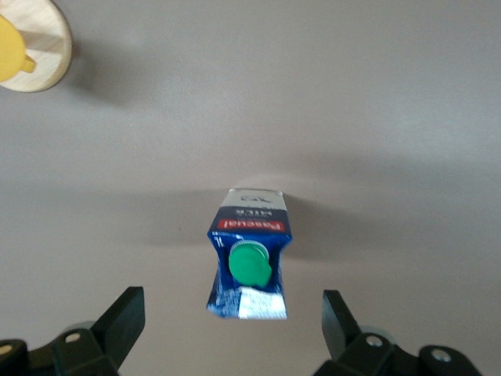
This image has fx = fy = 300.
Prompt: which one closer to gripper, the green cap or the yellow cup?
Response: Closer one's the green cap.

